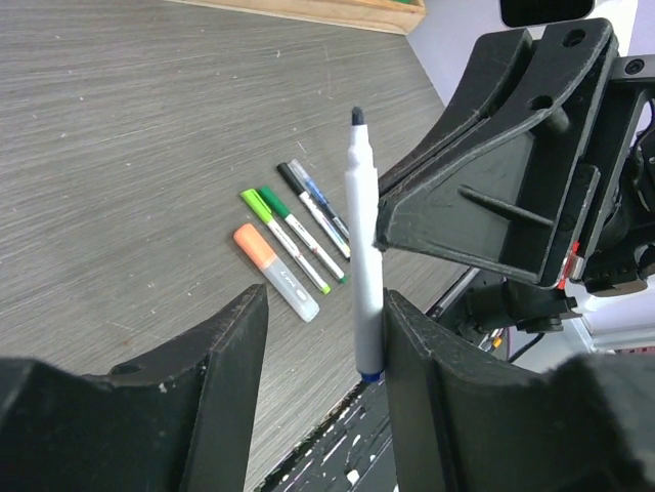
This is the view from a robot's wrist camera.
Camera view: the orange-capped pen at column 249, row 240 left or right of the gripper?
left
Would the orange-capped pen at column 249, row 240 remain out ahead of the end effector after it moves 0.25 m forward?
No
